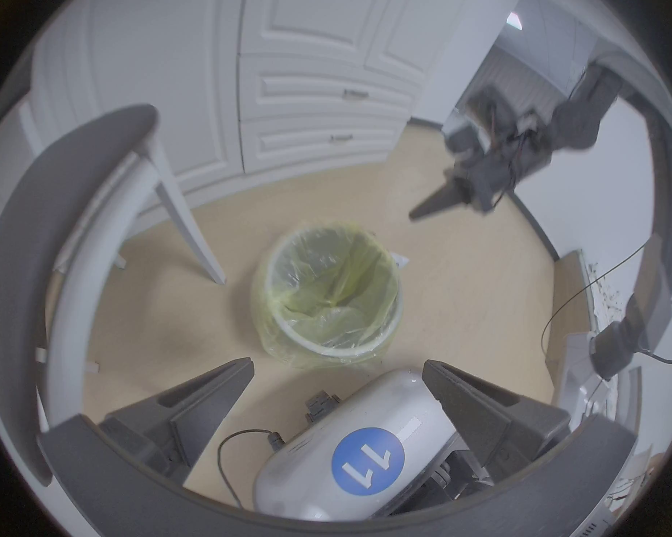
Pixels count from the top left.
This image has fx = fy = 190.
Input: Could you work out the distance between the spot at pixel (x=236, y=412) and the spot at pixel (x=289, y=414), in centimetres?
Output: Somewhere around 12.7 cm.
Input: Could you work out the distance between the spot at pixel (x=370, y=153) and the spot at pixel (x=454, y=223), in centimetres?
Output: Somewhere around 57.7 cm.
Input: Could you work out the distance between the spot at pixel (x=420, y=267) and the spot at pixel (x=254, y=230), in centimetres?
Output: Somewhere around 61.1 cm.
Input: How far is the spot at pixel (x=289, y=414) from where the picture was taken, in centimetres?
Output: Its depth is about 37.1 cm.
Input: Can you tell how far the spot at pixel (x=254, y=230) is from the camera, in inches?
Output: I'd say 22.6 in.
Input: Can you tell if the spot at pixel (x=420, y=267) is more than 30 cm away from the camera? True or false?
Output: true
